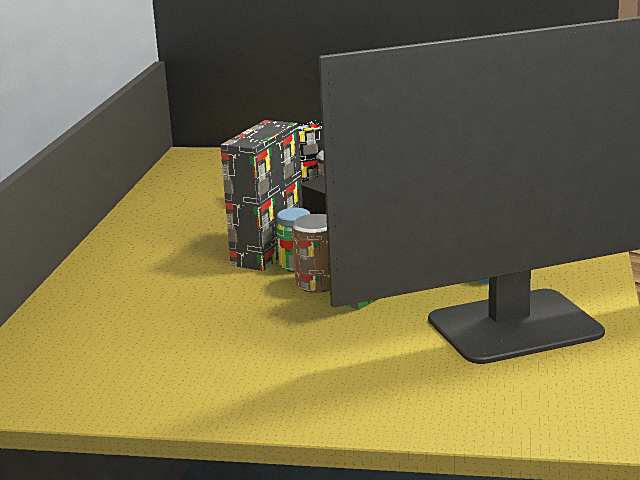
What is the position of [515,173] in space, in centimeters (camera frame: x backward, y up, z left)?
(-153.8, 9.2, -27.1)

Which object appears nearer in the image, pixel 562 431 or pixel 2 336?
pixel 562 431

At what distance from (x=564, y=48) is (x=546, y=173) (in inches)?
6.91

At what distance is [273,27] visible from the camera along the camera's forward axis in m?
2.424

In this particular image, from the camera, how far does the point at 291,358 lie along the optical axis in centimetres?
157.9

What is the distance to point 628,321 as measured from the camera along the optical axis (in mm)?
1635

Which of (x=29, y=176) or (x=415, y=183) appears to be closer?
(x=415, y=183)

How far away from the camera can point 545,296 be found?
170.3cm

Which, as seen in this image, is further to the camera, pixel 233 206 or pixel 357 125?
pixel 233 206

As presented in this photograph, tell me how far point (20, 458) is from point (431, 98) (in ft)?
2.940

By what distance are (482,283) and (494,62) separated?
438mm

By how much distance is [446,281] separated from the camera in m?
1.564

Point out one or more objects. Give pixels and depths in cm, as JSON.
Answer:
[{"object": "can", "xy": [311, 253], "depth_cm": 174.8}, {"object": "box", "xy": [259, 189], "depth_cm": 181.6}]

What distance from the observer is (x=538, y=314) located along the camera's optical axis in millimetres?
1648

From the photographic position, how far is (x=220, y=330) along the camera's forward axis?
5.482ft

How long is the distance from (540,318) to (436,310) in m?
0.155

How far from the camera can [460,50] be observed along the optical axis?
4.742 ft

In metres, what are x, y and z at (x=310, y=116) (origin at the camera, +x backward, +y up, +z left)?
(-2.488, 0.277, 0.021)
